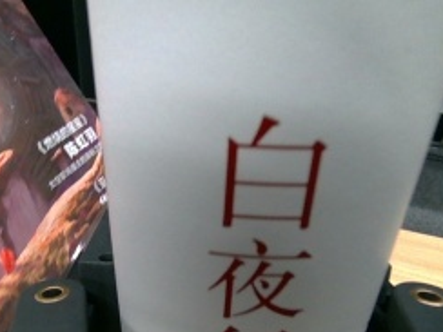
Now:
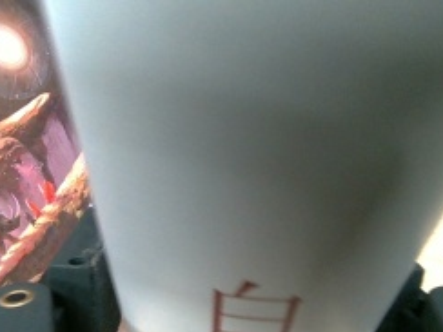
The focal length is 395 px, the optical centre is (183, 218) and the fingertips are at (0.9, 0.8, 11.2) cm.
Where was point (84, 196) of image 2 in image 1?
[49, 263]
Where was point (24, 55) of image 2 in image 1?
out of view
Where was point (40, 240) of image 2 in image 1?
out of view
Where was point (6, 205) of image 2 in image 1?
out of view
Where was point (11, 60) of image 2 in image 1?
out of view
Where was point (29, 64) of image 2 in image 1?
out of view
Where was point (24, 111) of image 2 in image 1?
out of view
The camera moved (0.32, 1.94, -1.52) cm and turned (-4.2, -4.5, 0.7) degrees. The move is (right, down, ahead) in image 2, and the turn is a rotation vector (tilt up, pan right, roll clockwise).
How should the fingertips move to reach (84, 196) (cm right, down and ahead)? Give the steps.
Match in image 1: (49, 263)
Lens distortion: small
Corrected for the turn = (49, 263) rotated by (4.2, 4.5, -0.7) degrees = (84, 235)
Disparity in y = 235 - 196 = 39 px
Pixels from centre = 235 - 218 = 17 px
Depth = (focal length × move down - pixels from centre × move ahead) / disparity = (395 × 1.94 - 17 × (-1.52)) / 39 = (766.3 - (-25.84)) / 39 = 792.14 / 39 = 20.3 cm
Right of the camera = (x - centre x) × depth / focal length = (84 - 183) × 20.3 / 395 = -5.1 cm
Down from the camera = (y - centre y) × depth / focal length = (196 - 218) × 20.3 / 395 = -1.1 cm
From the fingertips = (right, down, depth) - fingertips = (-5.1, -1.1, 20.3) - (0.9, 0.8, 11.2) = (-6.0, -1.9, 9.1) cm
Would the fingertips close on that exact spot? no
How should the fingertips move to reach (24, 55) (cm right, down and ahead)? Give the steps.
Match in image 1: out of view, so can't triangulate
Depth by eye ≈ 19.3 cm
Right of the camera = (x - centre x) × depth / focal length = (24 - 183) × 19.3 / 395 = -7.8 cm
Down from the camera = (y - centre y) × depth / focal length = (55 - 218) × 19.3 / 395 = -8.0 cm
From the fingertips = (right, down, depth) - fingertips = (-7.8, -8.0, 19.3) - (0.9, 0.8, 11.2) = (-8.7, -8.8, 8.1) cm
Would the fingertips close on that exact spot? no
